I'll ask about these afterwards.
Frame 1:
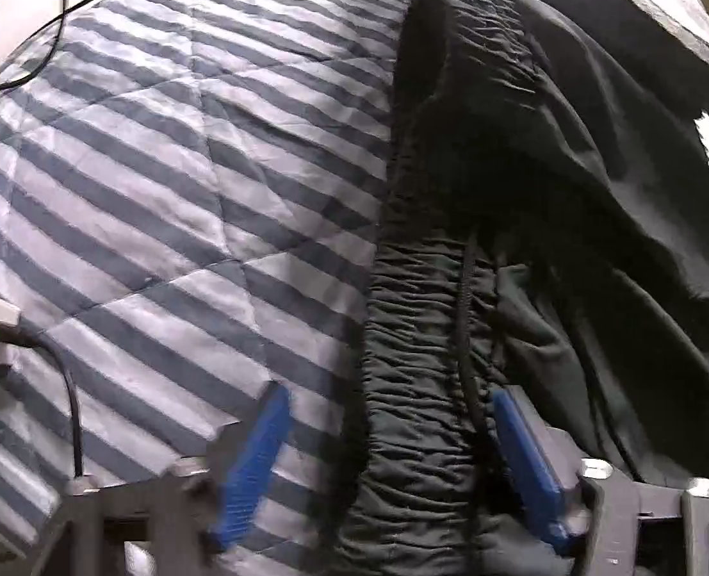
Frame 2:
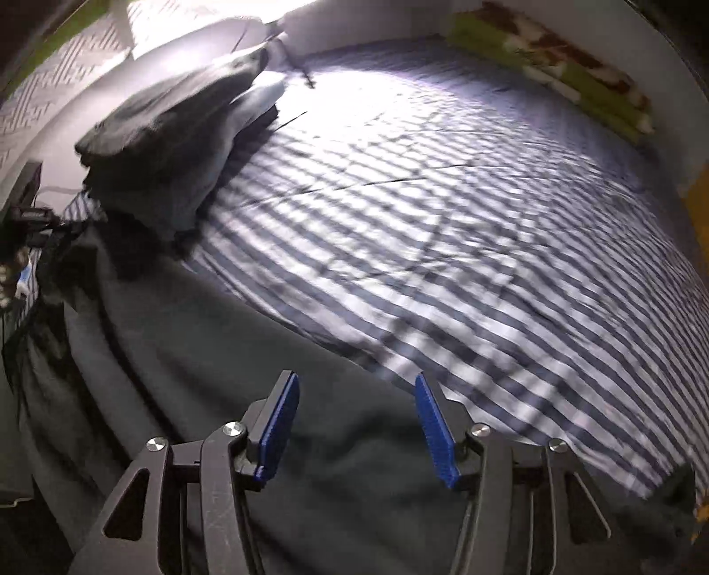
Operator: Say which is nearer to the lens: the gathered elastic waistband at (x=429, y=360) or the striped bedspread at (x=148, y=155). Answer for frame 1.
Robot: the gathered elastic waistband
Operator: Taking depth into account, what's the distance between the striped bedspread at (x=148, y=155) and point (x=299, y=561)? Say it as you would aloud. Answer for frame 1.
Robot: eighteen centimetres
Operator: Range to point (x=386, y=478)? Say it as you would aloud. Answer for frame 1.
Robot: eleven centimetres
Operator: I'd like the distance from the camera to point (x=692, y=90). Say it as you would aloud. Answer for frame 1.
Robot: eighteen centimetres
